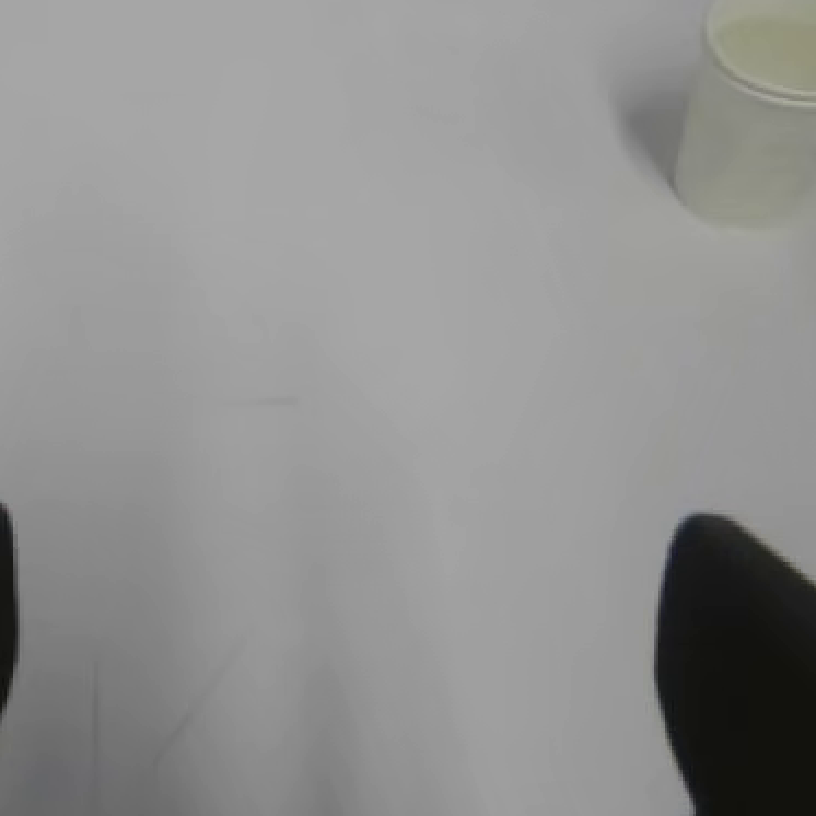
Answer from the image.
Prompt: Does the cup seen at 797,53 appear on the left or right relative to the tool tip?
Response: right

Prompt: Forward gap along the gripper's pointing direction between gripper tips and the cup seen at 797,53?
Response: 12 in

